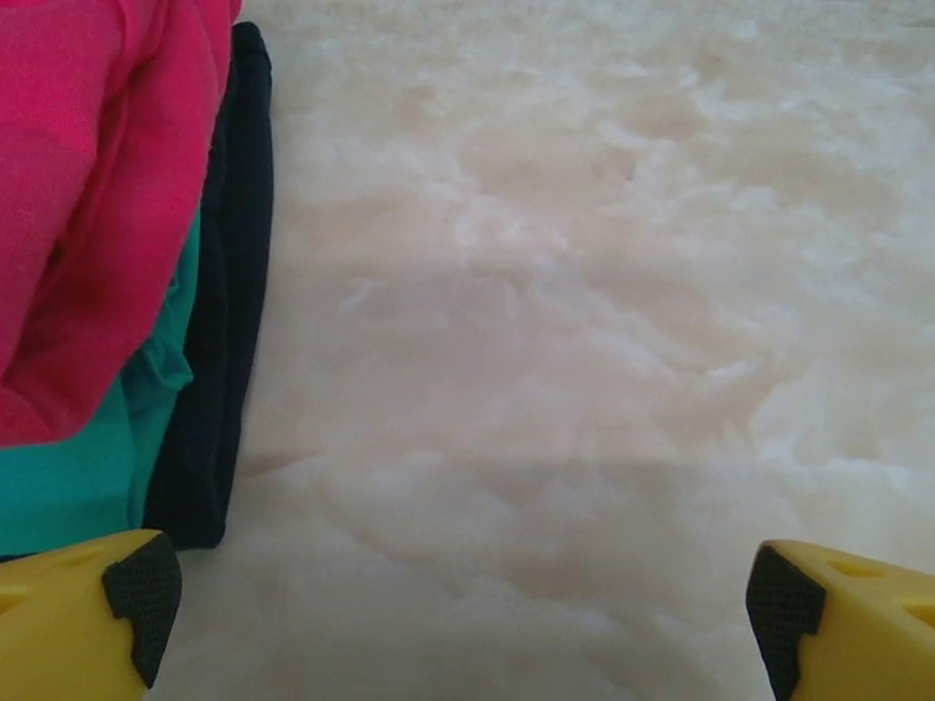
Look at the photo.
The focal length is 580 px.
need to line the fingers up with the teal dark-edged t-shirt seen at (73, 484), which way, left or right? I'd say left.
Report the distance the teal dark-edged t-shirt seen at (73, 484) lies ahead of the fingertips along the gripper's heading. 21 mm forward.
